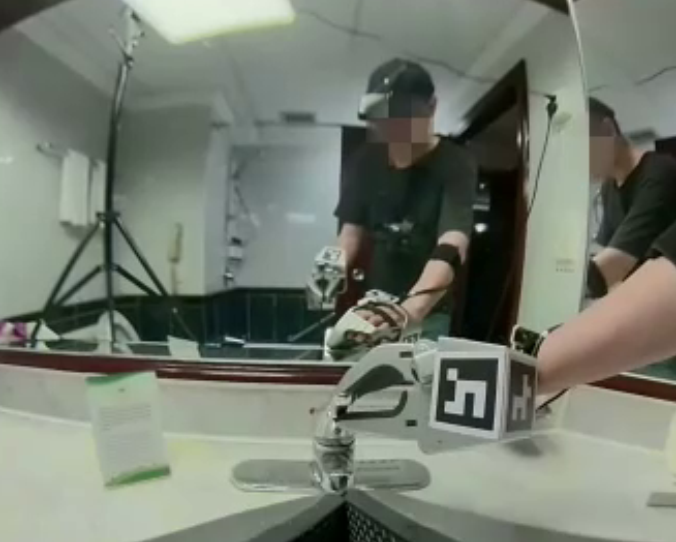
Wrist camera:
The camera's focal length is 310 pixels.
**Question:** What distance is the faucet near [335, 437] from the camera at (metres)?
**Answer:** 0.331 m

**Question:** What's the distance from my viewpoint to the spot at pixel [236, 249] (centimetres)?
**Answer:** 237.3 cm

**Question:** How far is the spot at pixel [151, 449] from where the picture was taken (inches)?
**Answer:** 13.1 in

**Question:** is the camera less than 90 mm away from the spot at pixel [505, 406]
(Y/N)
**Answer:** N

